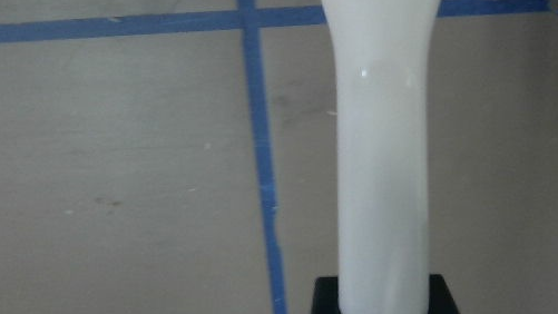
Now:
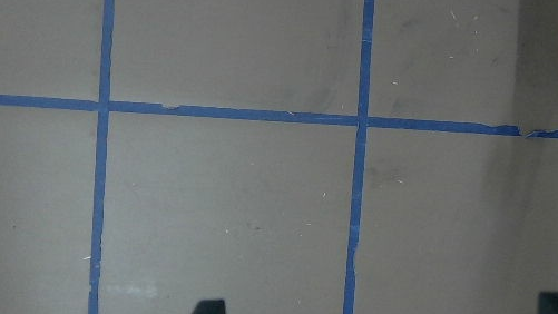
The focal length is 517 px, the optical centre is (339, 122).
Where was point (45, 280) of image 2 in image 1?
out of view
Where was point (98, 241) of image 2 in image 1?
out of view
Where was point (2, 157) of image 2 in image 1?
out of view
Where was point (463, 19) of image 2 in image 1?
out of view
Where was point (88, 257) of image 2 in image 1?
out of view
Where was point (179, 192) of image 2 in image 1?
out of view
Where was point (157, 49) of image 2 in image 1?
out of view
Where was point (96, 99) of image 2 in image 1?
out of view
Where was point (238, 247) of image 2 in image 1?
out of view
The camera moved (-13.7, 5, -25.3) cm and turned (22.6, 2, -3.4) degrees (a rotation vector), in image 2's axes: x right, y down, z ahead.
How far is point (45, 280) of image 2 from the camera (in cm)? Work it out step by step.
Same point in image 1: out of view, so can't triangulate
Depth: about 49.1 cm
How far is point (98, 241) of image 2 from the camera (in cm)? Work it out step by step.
Same point in image 1: out of view, so can't triangulate
Depth: about 49.1 cm
